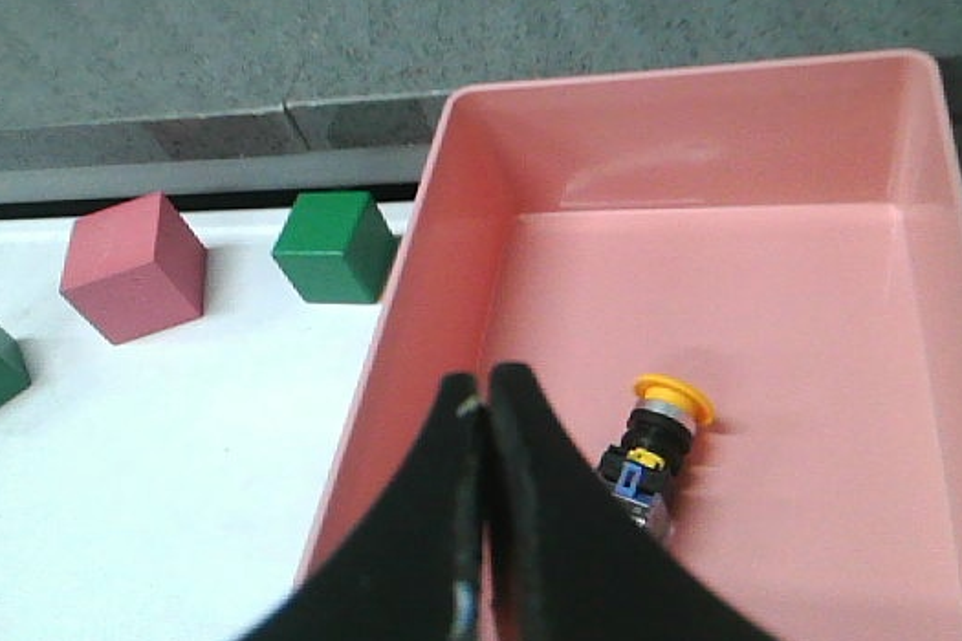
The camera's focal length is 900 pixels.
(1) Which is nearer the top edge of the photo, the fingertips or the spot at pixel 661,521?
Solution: the fingertips
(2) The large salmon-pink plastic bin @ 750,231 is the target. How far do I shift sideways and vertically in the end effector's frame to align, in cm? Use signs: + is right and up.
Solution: (14.1, -12.3)
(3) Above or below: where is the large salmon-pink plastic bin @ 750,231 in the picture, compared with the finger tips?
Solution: above
